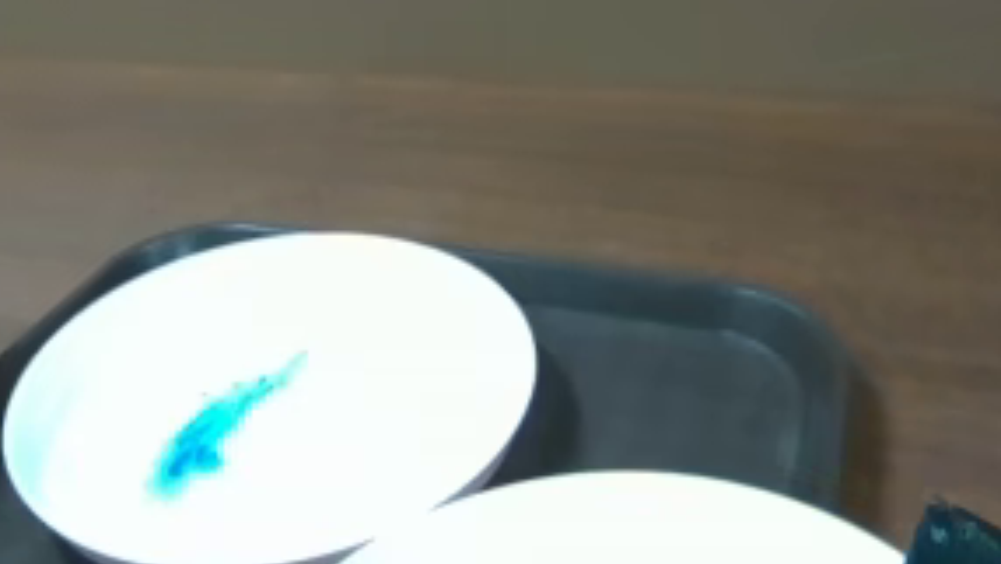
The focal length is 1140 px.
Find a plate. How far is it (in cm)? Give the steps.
Pixel: (274, 401)
Endpoints: (49, 526), (489, 278)
Size in pixels = √((489 − 49)² + (526 − 278)²) = 505 px
True size ≈ 17.8 cm
Depth = focal length × true size / size in pixels = 1140 × 17.8 / 505 = 40.2 cm
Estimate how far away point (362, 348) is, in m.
0.426
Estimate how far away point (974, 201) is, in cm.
48.2
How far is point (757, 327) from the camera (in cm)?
41.1
